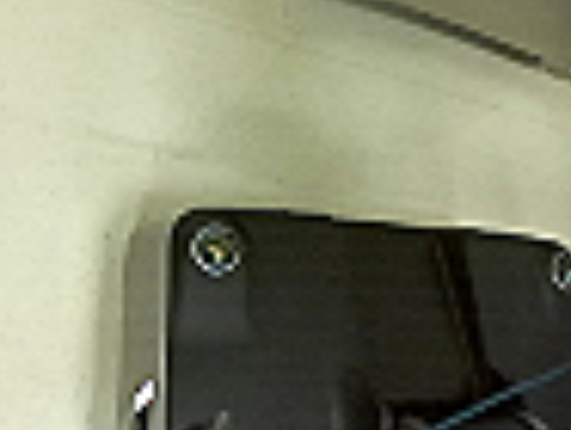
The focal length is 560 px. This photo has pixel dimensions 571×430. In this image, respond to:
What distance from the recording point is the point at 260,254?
2.094ft

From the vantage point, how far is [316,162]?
1.04m

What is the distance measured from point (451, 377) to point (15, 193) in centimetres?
66.4

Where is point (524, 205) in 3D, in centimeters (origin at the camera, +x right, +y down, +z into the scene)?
(54.5, -2.1, 125.1)

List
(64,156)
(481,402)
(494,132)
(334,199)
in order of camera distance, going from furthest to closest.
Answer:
(494,132)
(334,199)
(64,156)
(481,402)

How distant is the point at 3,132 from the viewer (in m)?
0.84

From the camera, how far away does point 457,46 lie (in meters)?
1.28

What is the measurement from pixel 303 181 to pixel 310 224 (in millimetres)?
353

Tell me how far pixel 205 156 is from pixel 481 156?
639mm

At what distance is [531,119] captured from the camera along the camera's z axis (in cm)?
132.9

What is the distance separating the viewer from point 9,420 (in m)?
0.76

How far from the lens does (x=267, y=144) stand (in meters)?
1.01

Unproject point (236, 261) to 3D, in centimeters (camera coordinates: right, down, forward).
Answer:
(-5.4, 5.1, 61.7)

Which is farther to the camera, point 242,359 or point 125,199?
point 125,199

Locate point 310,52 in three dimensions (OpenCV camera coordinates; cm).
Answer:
(5.0, -32.5, 110.2)

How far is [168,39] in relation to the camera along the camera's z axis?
3.213ft

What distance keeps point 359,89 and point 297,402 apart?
71.8 cm

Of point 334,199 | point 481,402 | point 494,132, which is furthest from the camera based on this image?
point 494,132

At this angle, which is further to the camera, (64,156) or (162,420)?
(64,156)

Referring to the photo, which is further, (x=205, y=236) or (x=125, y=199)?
(x=125, y=199)

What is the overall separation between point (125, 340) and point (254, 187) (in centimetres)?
39.6

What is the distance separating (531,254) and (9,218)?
0.77 m

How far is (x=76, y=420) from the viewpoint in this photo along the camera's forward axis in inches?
31.03
